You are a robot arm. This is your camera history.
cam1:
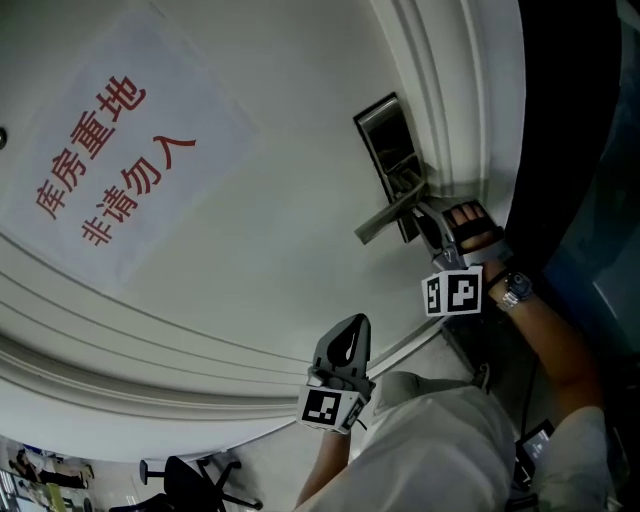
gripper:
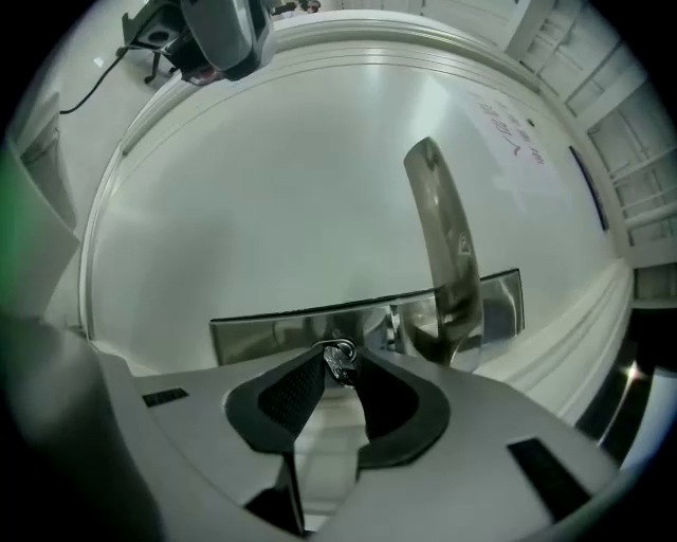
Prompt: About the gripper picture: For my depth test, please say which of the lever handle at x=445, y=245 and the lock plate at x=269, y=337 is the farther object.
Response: lock plate

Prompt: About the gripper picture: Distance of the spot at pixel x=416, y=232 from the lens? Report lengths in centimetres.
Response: 14

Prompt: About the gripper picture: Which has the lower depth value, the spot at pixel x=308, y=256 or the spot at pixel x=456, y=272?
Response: spot at pixel x=456, y=272

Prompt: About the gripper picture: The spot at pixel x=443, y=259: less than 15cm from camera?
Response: yes

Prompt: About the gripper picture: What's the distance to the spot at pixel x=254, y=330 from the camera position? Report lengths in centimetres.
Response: 13

